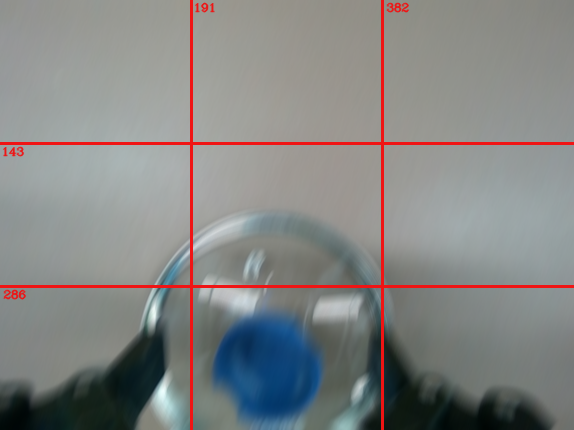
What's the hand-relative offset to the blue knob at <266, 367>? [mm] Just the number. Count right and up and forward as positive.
(-2, -21, +24)
